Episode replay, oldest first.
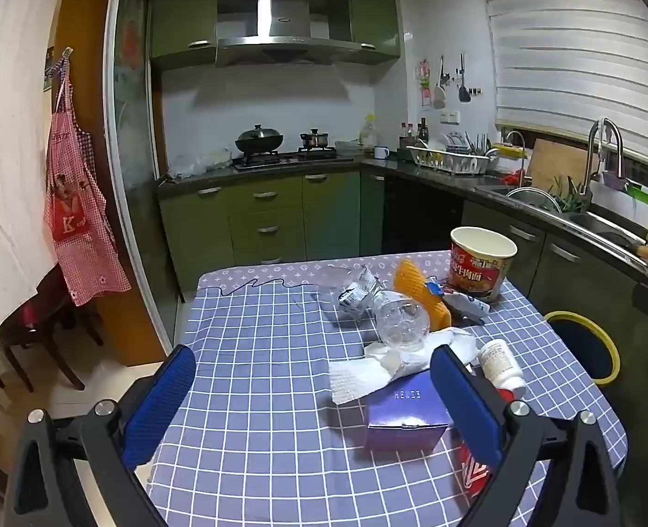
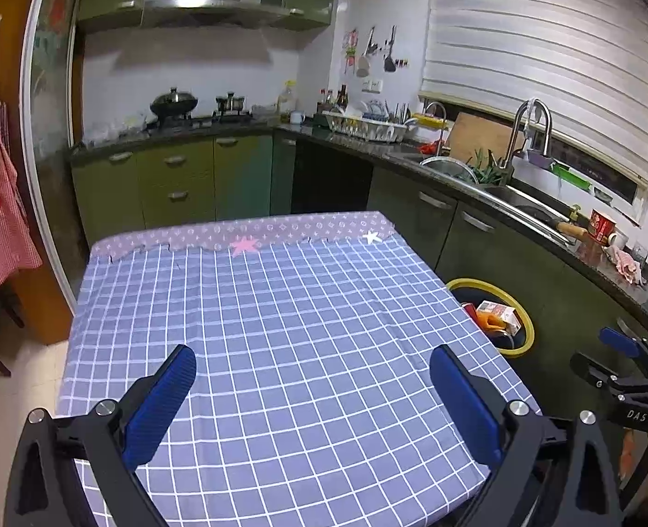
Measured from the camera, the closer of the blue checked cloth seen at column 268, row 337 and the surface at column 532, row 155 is the blue checked cloth seen at column 268, row 337.
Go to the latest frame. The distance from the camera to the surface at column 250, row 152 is 164.8cm.
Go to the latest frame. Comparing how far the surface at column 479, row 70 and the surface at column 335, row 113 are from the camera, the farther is the surface at column 335, row 113.
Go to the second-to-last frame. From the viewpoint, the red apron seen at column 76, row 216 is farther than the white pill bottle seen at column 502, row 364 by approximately 45.5cm.
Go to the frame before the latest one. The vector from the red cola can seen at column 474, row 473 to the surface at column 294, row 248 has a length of 173.9cm.
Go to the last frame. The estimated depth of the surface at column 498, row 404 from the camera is 6.8cm.
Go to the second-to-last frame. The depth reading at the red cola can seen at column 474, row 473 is 17.1cm.
